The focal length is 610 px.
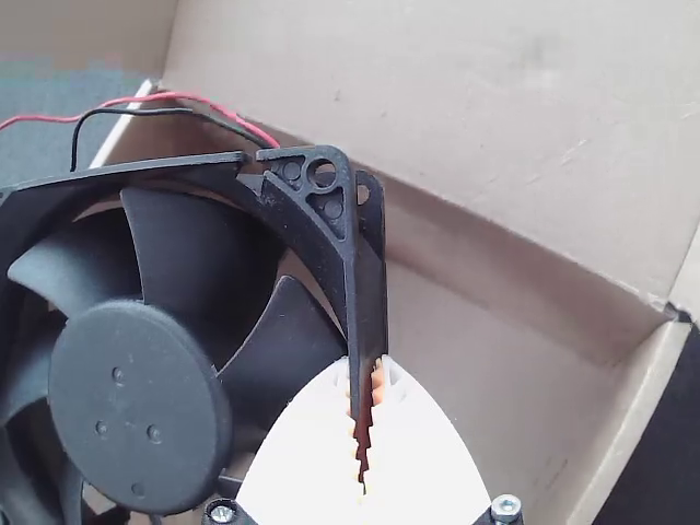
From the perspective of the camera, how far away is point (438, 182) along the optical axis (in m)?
0.137

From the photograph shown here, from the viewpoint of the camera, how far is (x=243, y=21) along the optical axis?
0.522ft

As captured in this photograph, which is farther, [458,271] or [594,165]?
[458,271]

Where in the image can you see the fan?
[165, 361]

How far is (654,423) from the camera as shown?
19.8 cm

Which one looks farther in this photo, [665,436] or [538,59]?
[665,436]

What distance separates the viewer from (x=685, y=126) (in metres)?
0.108

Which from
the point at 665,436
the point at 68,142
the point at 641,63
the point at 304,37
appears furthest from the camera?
the point at 68,142

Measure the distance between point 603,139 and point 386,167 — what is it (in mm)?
53

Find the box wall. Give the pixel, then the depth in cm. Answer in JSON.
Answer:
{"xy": [492, 327], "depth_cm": 21.6}

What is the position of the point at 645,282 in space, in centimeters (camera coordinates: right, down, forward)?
(6.2, 0.2, 11.7)

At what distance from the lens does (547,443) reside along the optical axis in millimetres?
199

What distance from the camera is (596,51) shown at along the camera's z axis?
0.115 metres

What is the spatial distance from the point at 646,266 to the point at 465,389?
109mm

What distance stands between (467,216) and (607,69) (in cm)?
4.9

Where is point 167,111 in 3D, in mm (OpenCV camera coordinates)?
(-60, -52, 176)

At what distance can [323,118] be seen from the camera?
0.150m

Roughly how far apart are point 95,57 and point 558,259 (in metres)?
0.144

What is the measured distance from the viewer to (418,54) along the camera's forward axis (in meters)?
0.135
